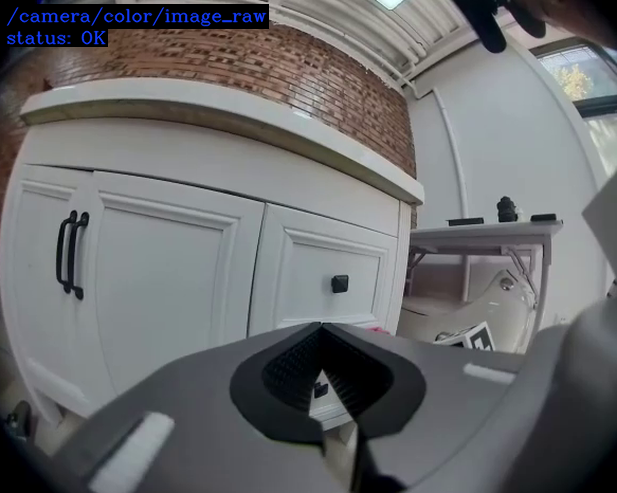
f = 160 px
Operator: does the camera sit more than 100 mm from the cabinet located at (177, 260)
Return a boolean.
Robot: True
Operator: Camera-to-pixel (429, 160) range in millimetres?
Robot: 1071 mm.
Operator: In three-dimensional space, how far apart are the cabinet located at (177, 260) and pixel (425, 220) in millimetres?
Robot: 1438 mm.
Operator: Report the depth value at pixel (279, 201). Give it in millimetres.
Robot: 236 mm.
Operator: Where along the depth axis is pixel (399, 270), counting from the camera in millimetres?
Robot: 340 mm.
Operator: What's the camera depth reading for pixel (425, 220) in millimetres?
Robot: 1076 mm.
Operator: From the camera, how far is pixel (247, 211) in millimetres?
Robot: 217 mm.
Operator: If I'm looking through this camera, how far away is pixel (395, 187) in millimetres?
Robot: 302 mm.
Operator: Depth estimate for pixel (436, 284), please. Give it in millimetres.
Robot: 927 mm.
